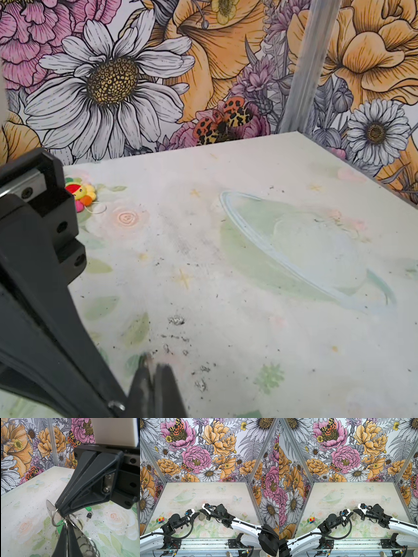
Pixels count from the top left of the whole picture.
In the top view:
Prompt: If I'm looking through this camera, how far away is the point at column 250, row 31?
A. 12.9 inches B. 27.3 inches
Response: B

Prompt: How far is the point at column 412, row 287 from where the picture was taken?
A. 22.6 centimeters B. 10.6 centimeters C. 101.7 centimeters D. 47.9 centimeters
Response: D

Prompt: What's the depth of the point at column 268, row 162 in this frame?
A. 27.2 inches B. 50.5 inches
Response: A

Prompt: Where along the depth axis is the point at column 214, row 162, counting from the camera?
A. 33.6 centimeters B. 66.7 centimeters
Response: B

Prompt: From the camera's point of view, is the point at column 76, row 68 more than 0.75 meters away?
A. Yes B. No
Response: B

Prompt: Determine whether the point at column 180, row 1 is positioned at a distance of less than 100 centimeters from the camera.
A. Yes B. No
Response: A

